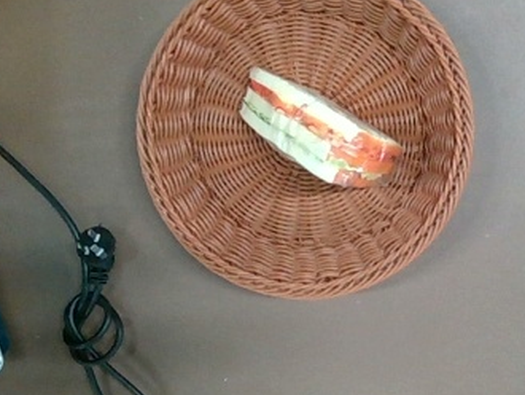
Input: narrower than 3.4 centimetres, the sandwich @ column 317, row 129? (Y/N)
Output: N.
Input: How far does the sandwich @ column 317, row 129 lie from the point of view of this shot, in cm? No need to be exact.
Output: 48
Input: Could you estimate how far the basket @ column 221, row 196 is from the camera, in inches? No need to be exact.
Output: 23
